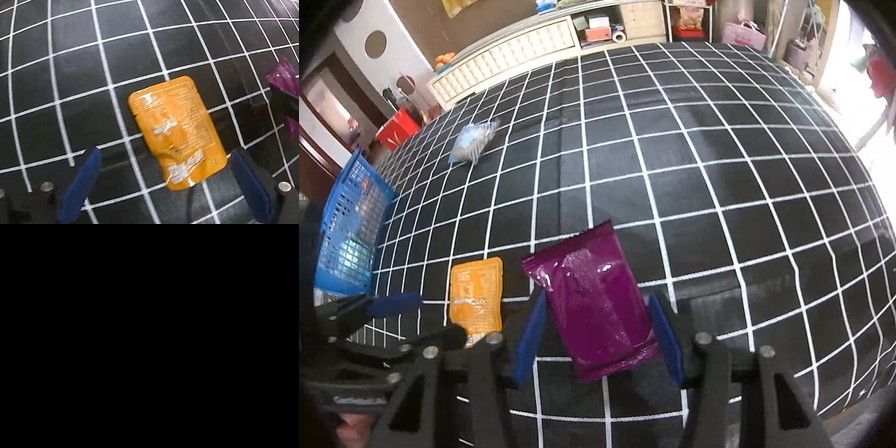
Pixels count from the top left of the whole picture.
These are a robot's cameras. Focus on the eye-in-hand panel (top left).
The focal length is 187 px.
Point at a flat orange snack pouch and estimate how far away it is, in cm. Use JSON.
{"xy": [177, 130], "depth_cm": 14.3}
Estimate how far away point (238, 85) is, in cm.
17.3
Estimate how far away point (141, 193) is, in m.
0.129
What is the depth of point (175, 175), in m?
0.136
